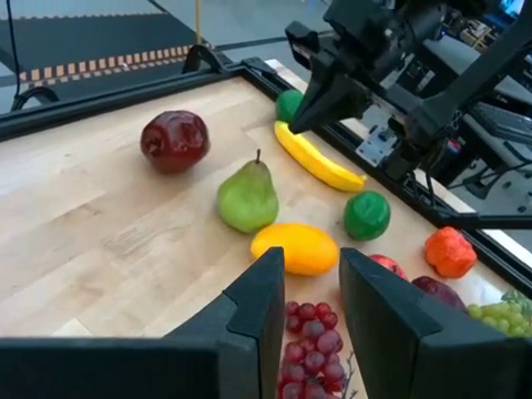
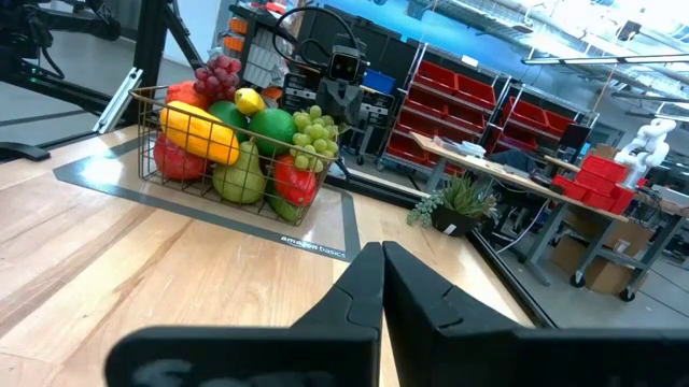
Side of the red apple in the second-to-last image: left.
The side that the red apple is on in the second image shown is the left.
